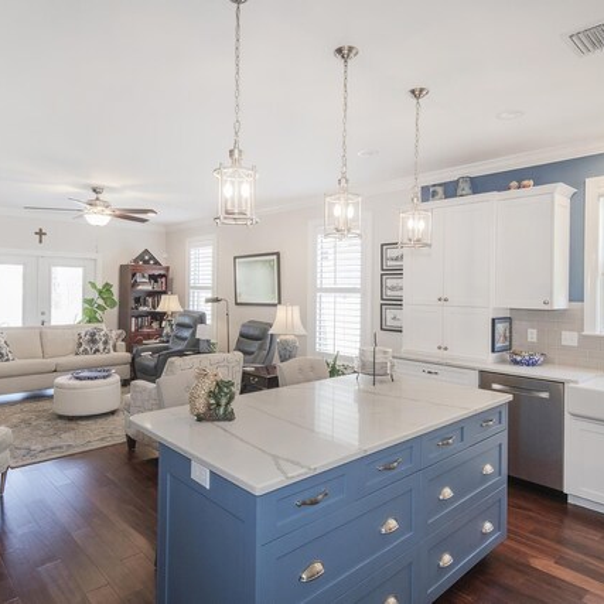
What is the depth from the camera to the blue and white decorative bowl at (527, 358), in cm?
385.2
